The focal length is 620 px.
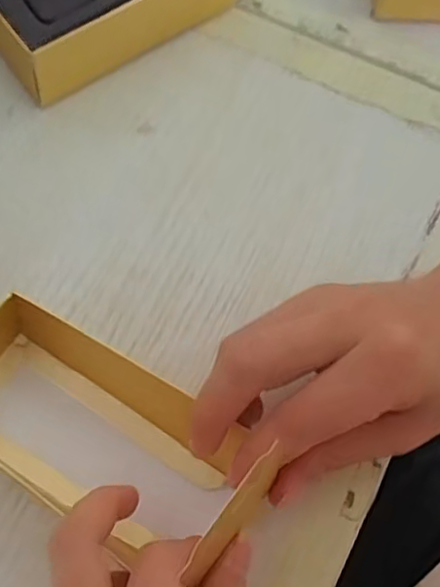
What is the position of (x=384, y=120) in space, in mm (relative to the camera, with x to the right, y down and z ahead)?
(76, -77, 336)

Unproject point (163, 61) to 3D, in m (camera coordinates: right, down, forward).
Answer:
(-0.030, -0.107, 0.334)

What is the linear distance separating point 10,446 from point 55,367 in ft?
0.125

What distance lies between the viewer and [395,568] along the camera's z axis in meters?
0.391

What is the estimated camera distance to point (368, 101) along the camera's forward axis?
0.340 metres

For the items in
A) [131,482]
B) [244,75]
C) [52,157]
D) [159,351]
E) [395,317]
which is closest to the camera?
[395,317]

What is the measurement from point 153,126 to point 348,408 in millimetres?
180

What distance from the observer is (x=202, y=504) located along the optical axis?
23.6 centimetres

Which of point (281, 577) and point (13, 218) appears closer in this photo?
point (281, 577)

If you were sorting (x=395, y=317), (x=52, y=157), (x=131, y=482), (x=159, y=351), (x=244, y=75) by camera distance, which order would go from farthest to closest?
(x=244, y=75) > (x=52, y=157) > (x=159, y=351) > (x=131, y=482) > (x=395, y=317)

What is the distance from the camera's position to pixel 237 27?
35.2cm

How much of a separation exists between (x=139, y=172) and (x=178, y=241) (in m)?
0.040

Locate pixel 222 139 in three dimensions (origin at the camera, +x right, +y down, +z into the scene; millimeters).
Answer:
(-1, -69, 322)

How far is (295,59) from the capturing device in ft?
1.137

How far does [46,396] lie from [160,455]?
0.053 m

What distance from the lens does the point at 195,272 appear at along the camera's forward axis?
0.289m

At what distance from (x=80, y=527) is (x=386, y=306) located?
12.3 centimetres

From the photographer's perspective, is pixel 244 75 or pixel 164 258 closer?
pixel 164 258

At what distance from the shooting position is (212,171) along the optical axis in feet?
1.029

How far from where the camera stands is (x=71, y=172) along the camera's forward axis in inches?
11.86

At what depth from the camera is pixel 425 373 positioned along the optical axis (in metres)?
0.201

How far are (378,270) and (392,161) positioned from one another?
5.9cm

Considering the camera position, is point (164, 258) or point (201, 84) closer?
point (164, 258)
